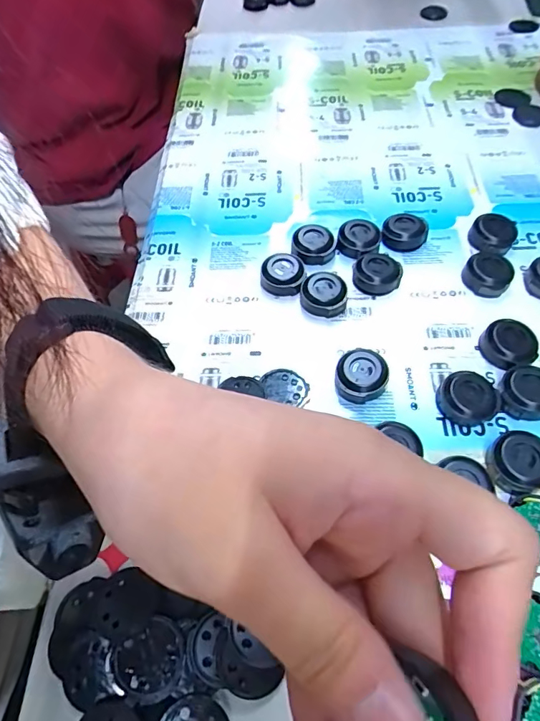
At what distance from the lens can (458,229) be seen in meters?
0.335

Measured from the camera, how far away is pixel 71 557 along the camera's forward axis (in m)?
0.169

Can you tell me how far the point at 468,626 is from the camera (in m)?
0.093

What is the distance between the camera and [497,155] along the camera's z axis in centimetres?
37.9

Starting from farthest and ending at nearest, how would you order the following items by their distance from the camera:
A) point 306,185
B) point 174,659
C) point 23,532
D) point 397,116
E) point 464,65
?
point 464,65, point 397,116, point 306,185, point 174,659, point 23,532

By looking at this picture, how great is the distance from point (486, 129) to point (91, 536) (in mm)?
437

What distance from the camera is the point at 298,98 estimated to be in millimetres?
447

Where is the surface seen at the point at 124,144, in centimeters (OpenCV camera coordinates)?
(-19.9, -29.5, 62.4)

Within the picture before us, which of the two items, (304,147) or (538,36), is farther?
(538,36)

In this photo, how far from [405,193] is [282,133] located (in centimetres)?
13.0

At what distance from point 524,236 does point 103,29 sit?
0.532 metres

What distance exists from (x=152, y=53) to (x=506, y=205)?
46.1 cm

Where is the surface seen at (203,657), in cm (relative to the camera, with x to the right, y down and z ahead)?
(-2.8, 12.5, 19.3)

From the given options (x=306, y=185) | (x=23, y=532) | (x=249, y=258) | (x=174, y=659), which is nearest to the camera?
(x=23, y=532)

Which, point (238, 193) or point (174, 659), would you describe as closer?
point (174, 659)

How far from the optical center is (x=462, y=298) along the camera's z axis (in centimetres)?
30.0

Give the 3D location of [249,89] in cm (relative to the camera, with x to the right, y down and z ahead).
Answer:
(-2.0, -27.0, 45.7)

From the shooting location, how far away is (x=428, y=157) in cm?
38.1

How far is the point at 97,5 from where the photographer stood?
0.520m

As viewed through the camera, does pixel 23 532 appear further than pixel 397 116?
No

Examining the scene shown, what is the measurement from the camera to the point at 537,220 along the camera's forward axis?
0.334 metres

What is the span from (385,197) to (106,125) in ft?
1.469

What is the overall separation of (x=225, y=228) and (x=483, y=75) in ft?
1.054
